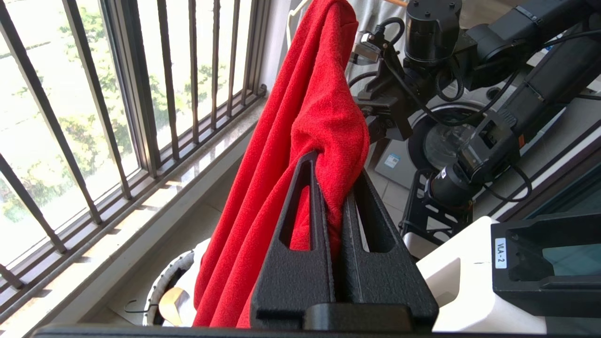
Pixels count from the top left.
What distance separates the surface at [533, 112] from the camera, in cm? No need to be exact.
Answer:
That's 52 cm.
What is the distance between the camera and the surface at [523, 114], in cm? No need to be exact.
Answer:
53 cm.
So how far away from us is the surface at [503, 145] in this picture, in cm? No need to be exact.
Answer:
It's about 56 cm away.
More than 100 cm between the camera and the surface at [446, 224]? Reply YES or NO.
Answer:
NO
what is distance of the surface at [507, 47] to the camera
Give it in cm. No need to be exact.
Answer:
Close to 39 cm.
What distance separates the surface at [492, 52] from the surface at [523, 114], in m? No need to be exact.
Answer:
About 0.20 m, straight-line.
